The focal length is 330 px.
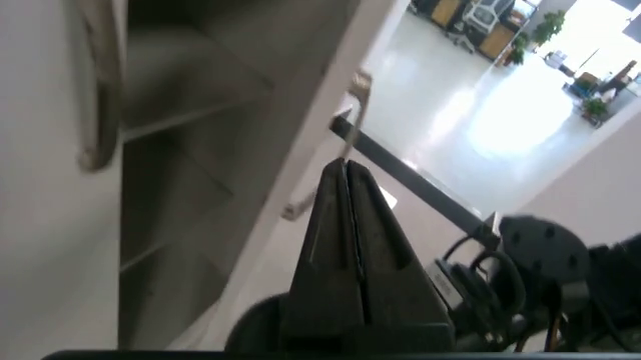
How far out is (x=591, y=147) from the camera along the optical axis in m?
1.069
